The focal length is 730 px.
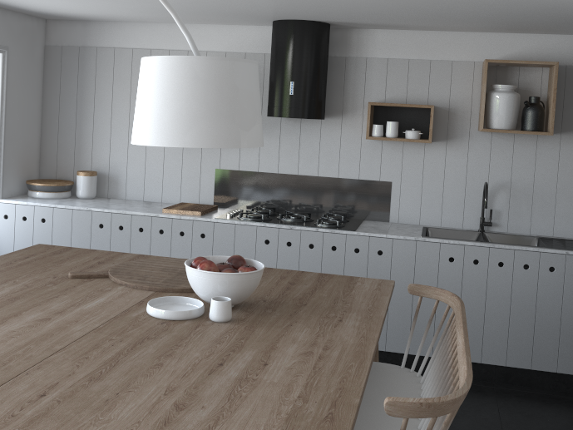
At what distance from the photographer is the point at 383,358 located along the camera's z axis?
497cm

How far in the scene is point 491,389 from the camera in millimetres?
4723

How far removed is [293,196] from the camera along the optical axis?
18.2 ft

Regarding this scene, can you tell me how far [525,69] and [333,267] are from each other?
192 cm

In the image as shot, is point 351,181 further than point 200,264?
Yes

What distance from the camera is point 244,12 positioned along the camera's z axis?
469 centimetres

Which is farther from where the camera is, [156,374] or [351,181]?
[351,181]

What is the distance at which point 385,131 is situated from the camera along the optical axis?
533 cm

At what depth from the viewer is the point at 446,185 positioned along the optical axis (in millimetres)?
5292

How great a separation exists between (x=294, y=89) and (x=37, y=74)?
7.18 feet

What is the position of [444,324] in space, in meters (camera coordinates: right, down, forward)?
(1.02, 0.70, 4.85)

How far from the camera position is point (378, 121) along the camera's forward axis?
533 centimetres

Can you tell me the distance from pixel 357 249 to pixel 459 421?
1.59 meters

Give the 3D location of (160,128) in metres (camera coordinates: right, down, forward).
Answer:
(-0.40, -0.27, 2.30)

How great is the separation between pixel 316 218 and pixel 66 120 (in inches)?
86.3

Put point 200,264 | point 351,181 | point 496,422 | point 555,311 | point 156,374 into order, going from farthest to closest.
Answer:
point 351,181
point 555,311
point 496,422
point 200,264
point 156,374

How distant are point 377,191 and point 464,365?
3.23 meters

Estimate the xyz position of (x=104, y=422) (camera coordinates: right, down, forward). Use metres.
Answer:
(-0.44, 0.50, 1.83)

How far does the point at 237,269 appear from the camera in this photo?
9.69ft

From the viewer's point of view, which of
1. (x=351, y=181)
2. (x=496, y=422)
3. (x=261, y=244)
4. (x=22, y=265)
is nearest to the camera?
(x=22, y=265)

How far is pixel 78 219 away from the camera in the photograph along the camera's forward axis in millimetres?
5300

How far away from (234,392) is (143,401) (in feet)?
0.81

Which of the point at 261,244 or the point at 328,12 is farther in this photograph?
the point at 261,244
